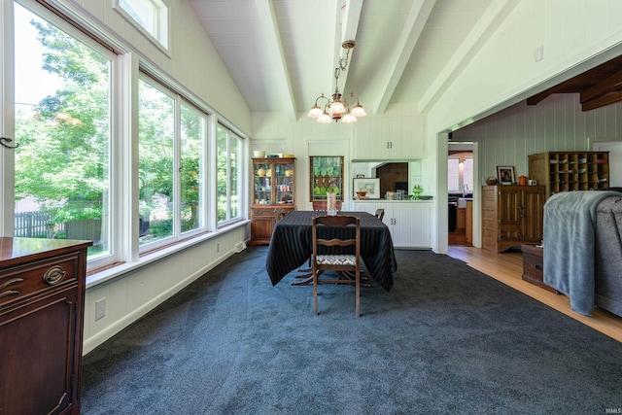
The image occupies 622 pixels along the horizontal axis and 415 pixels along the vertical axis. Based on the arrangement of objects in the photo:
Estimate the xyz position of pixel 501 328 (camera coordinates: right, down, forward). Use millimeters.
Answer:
(1502, 955, 2082)

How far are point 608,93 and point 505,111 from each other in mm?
1334

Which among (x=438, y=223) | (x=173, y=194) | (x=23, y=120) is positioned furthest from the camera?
(x=438, y=223)

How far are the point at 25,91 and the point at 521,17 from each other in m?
4.12

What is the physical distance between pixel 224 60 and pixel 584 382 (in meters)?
5.07

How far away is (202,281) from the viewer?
3168mm

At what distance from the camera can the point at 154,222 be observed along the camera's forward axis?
273 centimetres

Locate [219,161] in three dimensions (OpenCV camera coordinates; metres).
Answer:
(-1.50, -0.75, 4.33)

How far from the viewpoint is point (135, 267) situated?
2.14 metres

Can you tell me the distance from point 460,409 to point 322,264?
1352mm

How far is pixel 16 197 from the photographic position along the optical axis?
4.88ft

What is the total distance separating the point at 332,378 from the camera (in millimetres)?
1529

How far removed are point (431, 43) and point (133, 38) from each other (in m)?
3.42

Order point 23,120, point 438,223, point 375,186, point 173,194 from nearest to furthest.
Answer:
point 23,120
point 173,194
point 438,223
point 375,186

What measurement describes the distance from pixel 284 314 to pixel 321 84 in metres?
3.90

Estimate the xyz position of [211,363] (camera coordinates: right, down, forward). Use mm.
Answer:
(-623, 973, 1657)

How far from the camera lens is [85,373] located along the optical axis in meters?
1.54

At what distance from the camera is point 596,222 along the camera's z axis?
2225mm

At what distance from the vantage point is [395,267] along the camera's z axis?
265 cm

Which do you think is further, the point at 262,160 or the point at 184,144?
the point at 262,160

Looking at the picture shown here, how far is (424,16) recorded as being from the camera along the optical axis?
9.20 feet

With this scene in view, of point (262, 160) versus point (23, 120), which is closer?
point (23, 120)

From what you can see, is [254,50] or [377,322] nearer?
[377,322]
